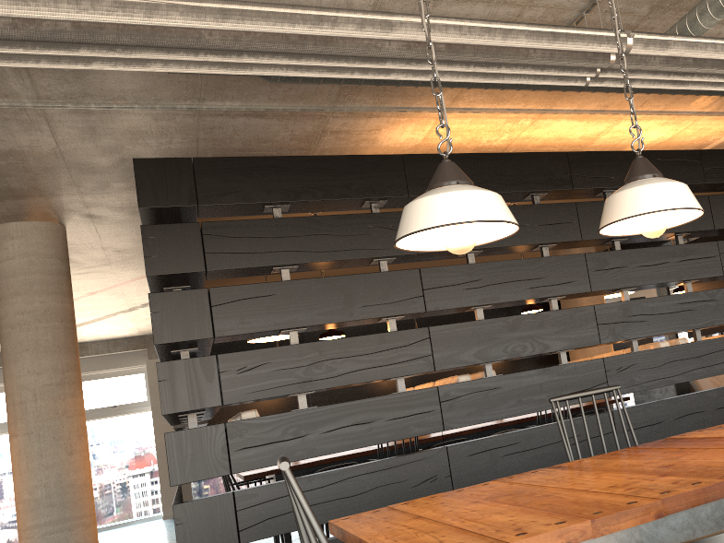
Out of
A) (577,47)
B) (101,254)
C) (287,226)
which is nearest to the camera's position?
(577,47)

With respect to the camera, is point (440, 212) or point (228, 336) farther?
point (228, 336)

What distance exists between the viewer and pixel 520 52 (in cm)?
381

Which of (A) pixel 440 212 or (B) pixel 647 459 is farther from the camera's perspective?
(B) pixel 647 459

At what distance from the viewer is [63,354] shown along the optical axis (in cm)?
725

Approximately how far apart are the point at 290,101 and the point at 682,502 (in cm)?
409

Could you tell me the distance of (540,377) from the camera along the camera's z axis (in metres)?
5.15

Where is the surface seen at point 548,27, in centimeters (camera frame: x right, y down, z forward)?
(86, -118, 366)

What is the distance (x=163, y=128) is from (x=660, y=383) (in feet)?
12.2

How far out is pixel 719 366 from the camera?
5423mm

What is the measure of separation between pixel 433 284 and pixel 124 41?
2.33 meters

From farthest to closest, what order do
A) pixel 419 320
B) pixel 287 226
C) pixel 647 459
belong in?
pixel 419 320 > pixel 287 226 > pixel 647 459

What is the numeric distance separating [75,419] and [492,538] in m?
6.09

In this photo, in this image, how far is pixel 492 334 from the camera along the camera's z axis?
203 inches

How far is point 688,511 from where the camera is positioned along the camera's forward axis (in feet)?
5.51

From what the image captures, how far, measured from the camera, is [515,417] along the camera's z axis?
5.12 meters

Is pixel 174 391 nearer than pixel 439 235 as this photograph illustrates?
No

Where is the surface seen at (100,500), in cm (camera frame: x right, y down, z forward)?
(-408, 382, 1484)

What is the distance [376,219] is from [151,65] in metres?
1.76

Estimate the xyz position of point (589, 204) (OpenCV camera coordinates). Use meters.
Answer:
(1.61, -0.50, 5.48)

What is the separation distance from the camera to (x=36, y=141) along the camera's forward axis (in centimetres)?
563

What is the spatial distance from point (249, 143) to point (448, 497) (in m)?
3.90

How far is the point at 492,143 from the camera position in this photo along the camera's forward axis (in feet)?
20.8
